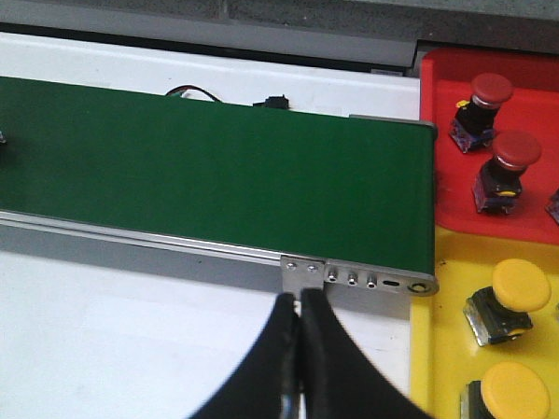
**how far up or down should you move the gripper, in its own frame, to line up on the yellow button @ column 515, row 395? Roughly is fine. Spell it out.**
Down by five inches

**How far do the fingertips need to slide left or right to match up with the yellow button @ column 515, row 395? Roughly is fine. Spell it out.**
Right by five inches

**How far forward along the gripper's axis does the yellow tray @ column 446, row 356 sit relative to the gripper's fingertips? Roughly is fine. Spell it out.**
Eight inches

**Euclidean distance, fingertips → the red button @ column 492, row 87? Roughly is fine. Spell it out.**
Fifteen inches

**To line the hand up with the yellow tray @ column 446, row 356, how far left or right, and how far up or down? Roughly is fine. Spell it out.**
Right by four inches / down by six inches

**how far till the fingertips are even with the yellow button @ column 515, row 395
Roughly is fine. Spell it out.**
Four inches

